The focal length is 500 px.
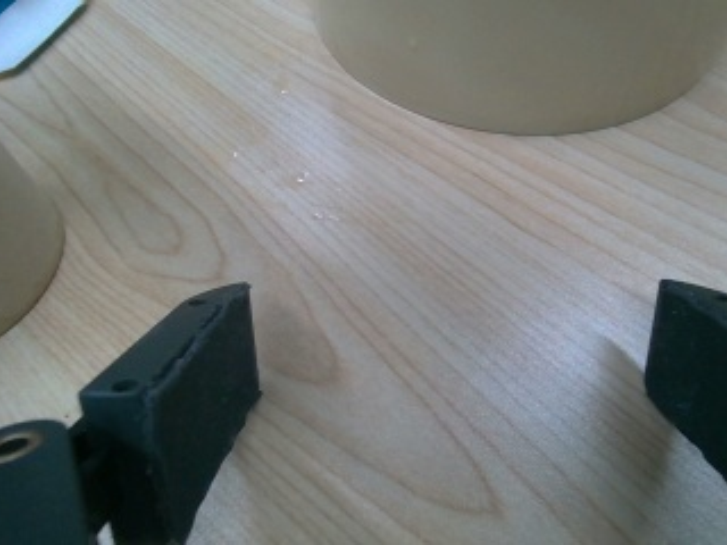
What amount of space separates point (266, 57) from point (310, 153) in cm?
4.2

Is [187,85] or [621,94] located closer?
[621,94]

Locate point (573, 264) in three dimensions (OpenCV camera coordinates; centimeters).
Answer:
(4.9, -0.2, 11.0)

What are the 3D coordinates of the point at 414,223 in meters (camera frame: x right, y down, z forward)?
(0.013, -0.012, 0.119)

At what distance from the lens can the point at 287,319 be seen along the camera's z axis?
0.360 feet

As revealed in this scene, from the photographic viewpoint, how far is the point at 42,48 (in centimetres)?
16.2

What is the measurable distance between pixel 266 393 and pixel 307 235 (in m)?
0.039

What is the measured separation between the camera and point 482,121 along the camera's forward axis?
129 millimetres

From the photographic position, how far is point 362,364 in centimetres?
10.3

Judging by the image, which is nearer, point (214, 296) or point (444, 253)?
point (214, 296)

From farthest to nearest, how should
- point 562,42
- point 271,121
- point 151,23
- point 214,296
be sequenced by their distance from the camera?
point 151,23 → point 271,121 → point 562,42 → point 214,296

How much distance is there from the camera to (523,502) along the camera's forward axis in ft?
0.287

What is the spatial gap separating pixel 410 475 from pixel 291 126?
0.095 meters

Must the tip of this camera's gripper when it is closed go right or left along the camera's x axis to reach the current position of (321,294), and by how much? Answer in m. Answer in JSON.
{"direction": "left", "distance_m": 0.028}

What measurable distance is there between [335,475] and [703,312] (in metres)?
0.068

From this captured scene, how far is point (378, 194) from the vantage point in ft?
0.408

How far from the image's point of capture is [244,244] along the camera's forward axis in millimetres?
120

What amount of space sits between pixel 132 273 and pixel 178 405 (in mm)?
64

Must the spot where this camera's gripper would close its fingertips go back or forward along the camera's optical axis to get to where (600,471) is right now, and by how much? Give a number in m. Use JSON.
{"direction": "back", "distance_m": 0.022}

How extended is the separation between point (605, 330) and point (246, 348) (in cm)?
7.4

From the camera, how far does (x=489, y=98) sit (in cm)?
12.2

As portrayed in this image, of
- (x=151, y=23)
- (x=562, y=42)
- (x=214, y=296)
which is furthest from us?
(x=151, y=23)

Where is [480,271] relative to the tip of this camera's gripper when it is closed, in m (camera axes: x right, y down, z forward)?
(0.008, -0.007, 0.000)

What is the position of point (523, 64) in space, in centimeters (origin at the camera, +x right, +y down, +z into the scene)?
(3.7, -4.8, 11.1)

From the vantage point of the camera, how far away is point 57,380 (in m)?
0.107

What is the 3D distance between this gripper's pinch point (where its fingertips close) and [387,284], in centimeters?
1.4
